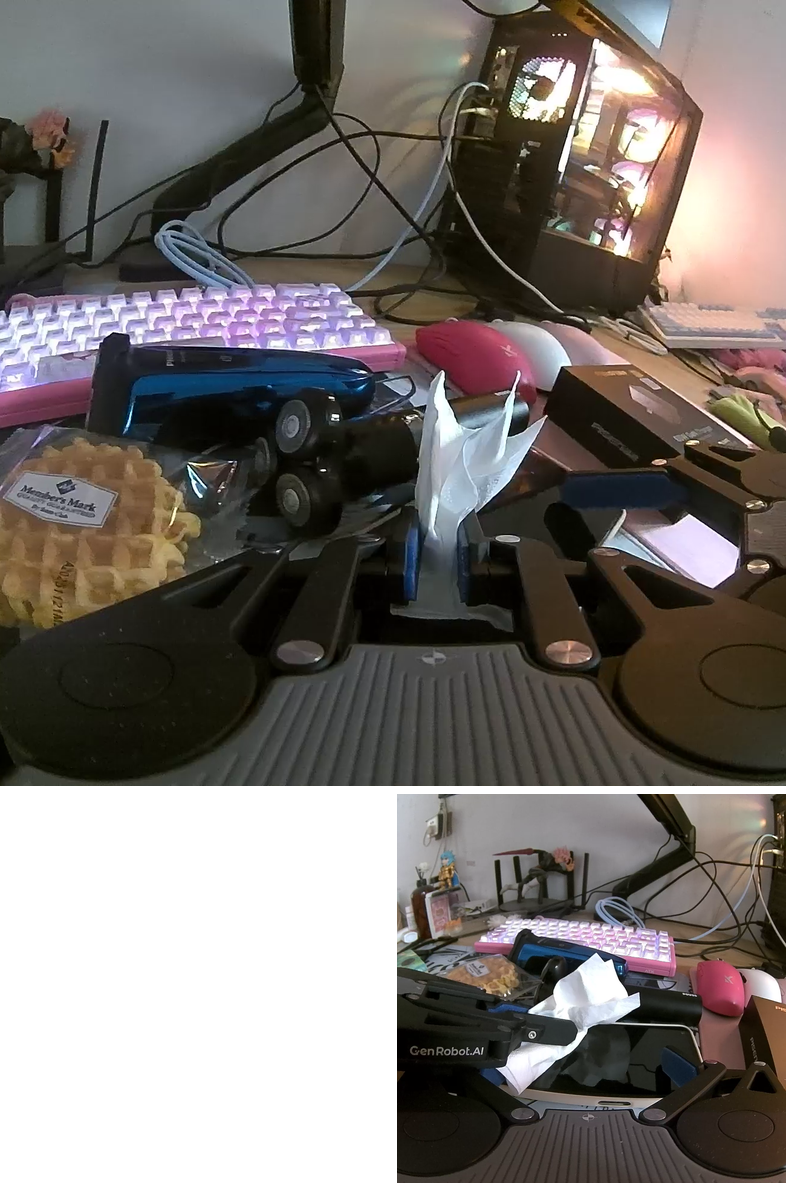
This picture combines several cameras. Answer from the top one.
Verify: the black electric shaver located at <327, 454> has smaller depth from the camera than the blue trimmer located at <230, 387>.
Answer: Yes
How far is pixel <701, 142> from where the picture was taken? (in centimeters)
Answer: About 74.5 centimeters from the camera.
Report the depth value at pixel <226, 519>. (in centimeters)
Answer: Roughly 15.9 centimeters from the viewpoint.
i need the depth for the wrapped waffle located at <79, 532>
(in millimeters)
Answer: Close to 112 millimeters.
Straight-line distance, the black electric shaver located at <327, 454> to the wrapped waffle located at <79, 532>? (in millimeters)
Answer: Close to 96 millimeters.
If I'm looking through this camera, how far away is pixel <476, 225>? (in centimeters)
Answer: Around 58.8 centimeters.
